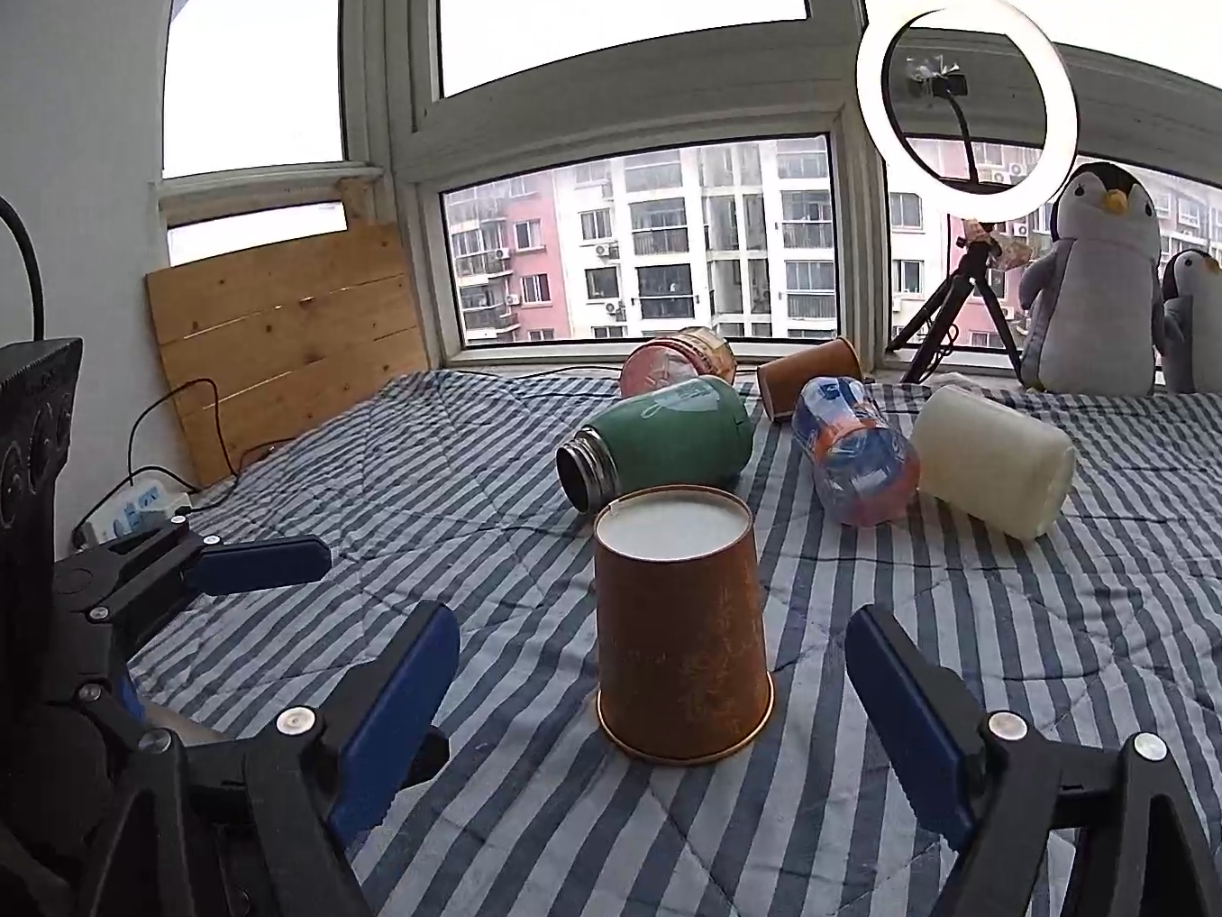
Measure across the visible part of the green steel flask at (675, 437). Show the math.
True size: about 13.3 cm
Edge pixels: (557, 464), (750, 421)
Size in the image = sqrt((750 - 557)^2 + (464 - 421)^2) = 198 px
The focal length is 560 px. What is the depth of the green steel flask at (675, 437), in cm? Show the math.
Distance = focal length * true size / size in the image = 560 * 13.3 / 198 = 37.6 cm
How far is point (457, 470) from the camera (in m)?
0.472
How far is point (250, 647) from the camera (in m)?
0.250
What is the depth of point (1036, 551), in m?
0.270
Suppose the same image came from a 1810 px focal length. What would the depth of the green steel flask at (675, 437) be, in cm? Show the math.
Distance = focal length * true size / size in the image = 1810 * 13.3 / 198 = 121.6 cm
